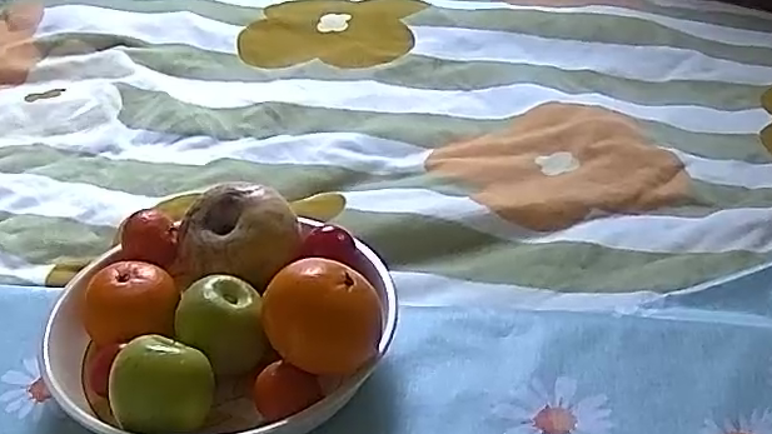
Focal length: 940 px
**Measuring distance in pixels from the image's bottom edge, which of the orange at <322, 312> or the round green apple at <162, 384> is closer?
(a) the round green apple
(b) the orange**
a

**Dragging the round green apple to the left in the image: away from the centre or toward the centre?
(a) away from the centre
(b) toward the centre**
a

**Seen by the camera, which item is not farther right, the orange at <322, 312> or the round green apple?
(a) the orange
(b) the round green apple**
b

